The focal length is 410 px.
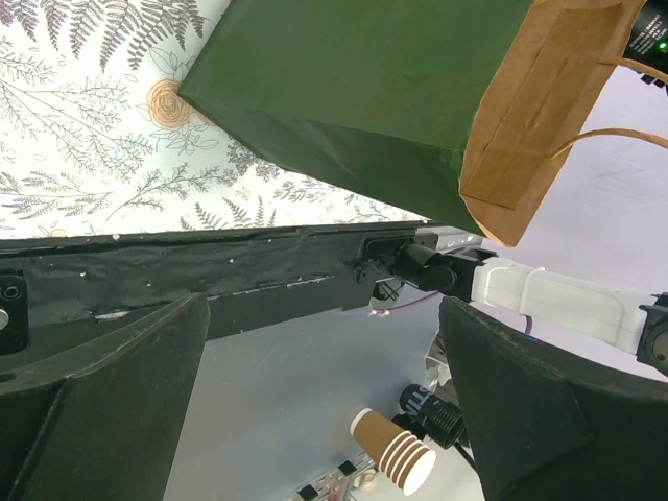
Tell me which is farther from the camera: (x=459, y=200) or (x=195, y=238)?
(x=195, y=238)

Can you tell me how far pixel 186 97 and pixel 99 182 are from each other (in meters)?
0.098

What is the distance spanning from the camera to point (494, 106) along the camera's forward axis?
0.292 m

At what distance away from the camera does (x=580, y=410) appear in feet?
0.220

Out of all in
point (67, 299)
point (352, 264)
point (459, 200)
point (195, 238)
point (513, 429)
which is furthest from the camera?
point (352, 264)

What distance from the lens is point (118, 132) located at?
32.3 cm

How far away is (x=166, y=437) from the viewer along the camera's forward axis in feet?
0.369

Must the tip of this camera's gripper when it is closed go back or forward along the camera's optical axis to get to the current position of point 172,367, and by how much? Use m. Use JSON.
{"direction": "back", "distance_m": 0.033}

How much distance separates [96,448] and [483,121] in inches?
11.72

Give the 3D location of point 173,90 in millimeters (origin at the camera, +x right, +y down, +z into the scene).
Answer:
(-127, -137, 341)

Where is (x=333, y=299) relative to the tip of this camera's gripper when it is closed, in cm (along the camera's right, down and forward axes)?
(1.2, 4.7, 45.3)

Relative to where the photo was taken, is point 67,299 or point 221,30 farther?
point 67,299

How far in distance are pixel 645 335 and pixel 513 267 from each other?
0.510ft

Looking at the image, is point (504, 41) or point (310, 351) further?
point (310, 351)

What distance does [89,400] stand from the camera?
0.076m

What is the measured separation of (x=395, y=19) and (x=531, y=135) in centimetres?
12.6

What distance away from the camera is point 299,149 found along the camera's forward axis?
0.963ft

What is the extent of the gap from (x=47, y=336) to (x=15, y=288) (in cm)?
5.4

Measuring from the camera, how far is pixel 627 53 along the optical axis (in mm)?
389

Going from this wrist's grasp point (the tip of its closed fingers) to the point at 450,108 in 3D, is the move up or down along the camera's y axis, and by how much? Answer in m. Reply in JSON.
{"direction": "up", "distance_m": 0.080}

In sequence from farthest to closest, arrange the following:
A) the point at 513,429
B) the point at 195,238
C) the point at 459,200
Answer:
the point at 195,238 → the point at 459,200 → the point at 513,429

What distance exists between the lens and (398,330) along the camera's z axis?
779mm

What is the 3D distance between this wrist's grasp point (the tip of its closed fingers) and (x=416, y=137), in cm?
8.7

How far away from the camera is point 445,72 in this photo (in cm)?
17.9

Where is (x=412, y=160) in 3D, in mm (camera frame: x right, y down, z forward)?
(42, -45, 197)

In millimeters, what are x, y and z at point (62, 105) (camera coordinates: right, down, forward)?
(-190, -107, 292)

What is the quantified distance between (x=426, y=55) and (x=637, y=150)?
2.214ft
